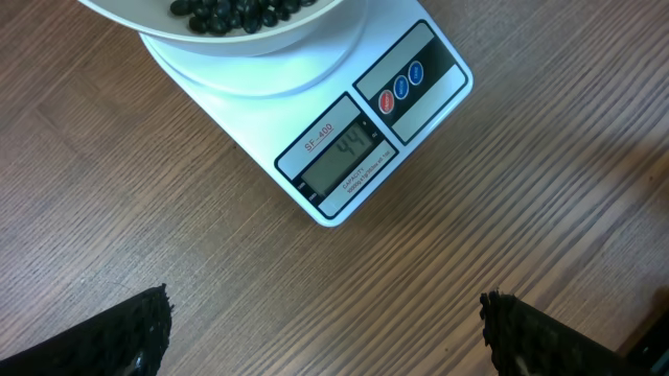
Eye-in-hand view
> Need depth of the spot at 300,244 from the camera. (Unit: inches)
9.6
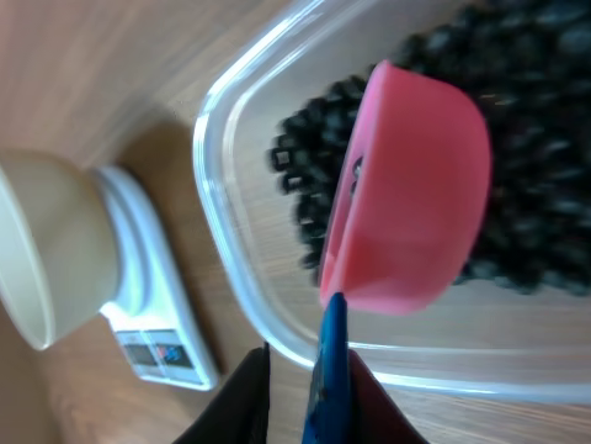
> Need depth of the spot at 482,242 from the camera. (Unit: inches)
5.3
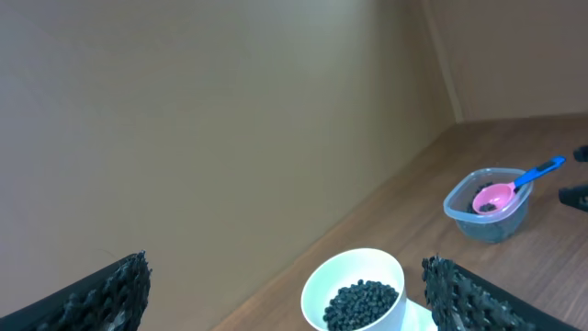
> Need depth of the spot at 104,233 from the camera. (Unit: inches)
22.3
